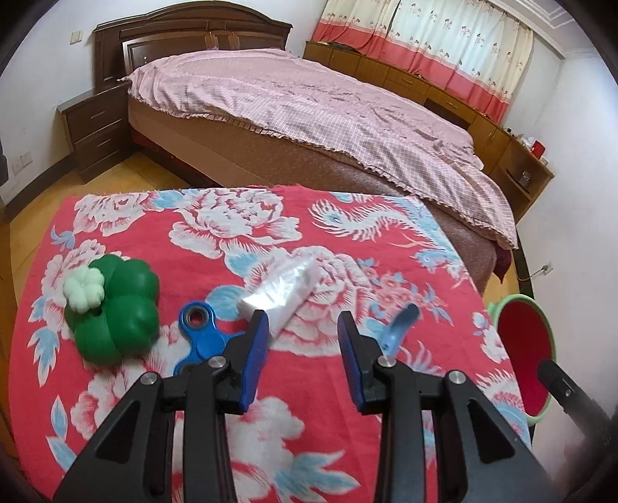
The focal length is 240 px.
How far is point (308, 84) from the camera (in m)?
1.074
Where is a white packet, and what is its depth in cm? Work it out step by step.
Location: (288, 285)
Opposite edges: (266, 277), (299, 306)
Span in the image = √((299 - 266)² + (306 - 277)²) = 44 px
Physical span ≈ 3.4 cm
Depth = focal length · physical span / span in the image = 240 · 3.4 / 44 = 18.5 cm
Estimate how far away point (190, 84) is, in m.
0.767
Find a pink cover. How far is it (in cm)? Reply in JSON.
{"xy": [292, 98], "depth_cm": 73.5}
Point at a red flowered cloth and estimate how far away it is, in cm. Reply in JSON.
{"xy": [301, 444], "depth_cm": 12.6}
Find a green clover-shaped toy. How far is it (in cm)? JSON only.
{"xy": [114, 331], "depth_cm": 11.8}
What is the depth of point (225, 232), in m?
0.227
